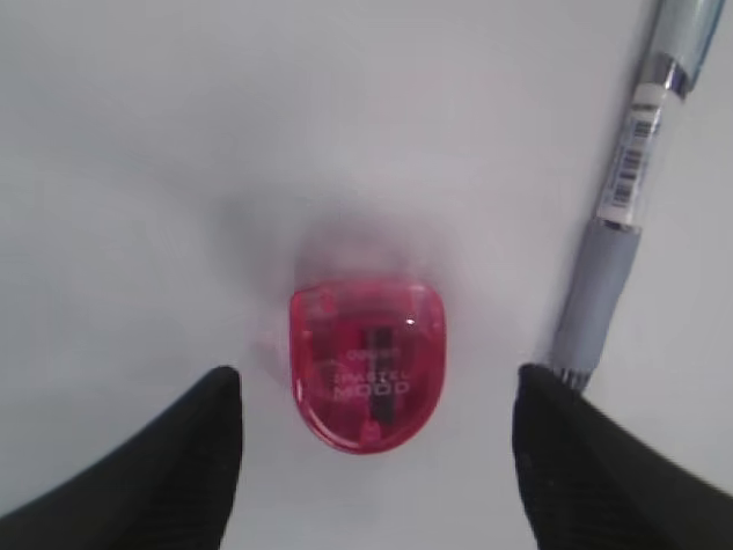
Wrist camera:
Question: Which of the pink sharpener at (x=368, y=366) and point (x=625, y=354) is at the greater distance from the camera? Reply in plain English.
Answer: For the pink sharpener at (x=368, y=366) versus point (x=625, y=354), the deeper object is point (x=625, y=354).

